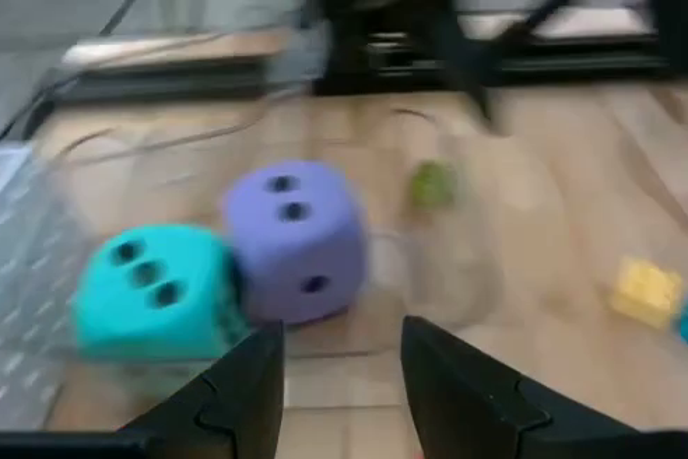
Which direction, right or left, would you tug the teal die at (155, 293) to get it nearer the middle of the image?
right
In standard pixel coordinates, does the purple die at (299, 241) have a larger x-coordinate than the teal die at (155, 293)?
yes
